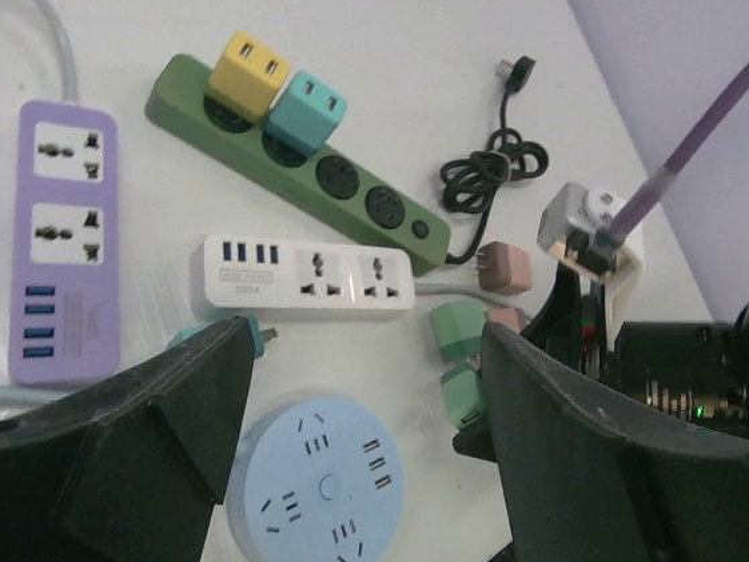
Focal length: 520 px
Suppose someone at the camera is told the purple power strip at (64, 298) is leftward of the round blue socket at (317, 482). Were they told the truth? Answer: yes
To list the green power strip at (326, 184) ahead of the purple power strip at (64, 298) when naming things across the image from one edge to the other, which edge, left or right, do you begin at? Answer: right
